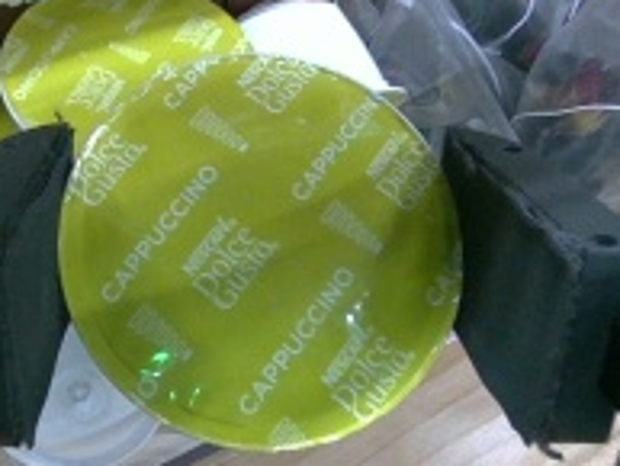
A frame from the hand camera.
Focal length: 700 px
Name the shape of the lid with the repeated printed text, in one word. Round
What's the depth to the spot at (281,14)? Roughly 15.9cm.
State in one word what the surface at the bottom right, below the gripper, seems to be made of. Wood
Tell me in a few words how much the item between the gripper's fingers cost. Can't tell from a photo.
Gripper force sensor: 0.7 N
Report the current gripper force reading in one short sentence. The gripper force reading is 0.7 N.
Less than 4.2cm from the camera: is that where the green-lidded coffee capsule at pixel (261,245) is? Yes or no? No
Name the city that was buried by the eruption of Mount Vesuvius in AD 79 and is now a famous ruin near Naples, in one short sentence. The city was Pompeii.
